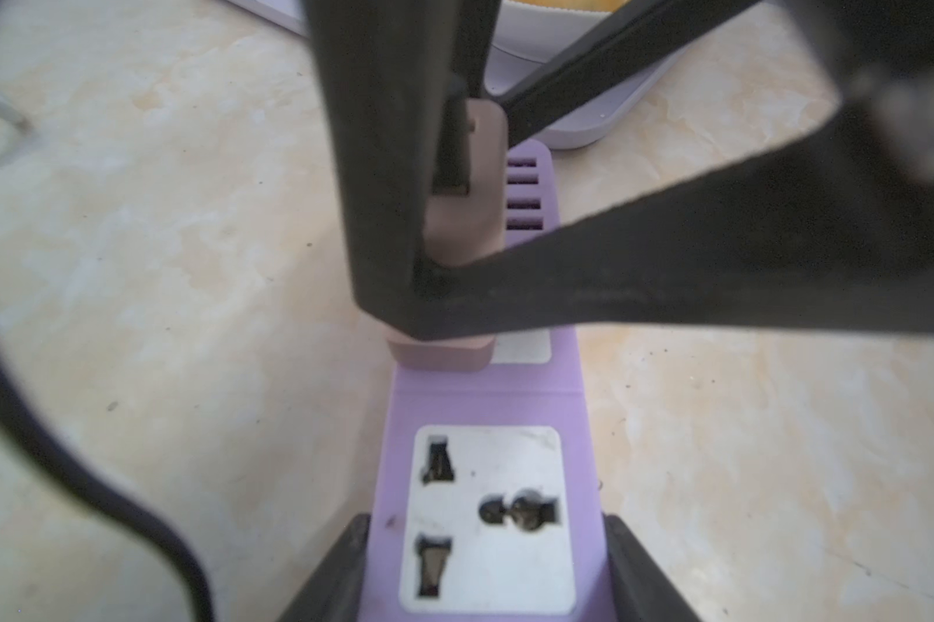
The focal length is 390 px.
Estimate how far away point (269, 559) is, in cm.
9.6
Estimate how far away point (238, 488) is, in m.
0.104
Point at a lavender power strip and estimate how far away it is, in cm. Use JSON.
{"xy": [509, 394], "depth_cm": 8.9}
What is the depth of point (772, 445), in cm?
11.9
